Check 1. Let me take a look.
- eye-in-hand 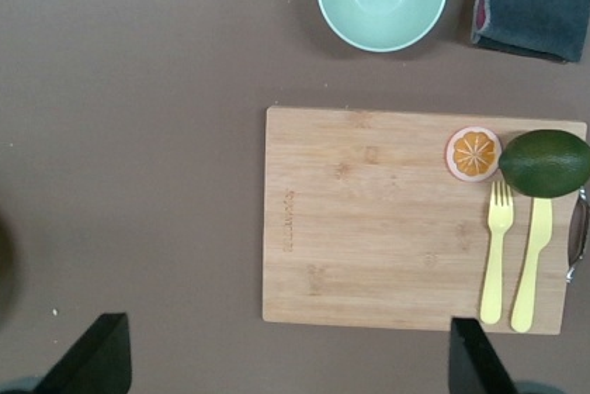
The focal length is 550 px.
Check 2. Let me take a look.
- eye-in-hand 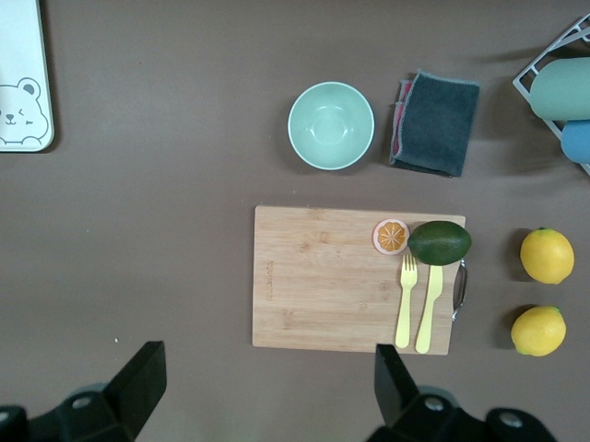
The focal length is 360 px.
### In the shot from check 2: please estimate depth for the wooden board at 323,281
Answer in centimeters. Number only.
57.5

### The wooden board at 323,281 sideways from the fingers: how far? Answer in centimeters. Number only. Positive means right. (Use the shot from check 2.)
5.6

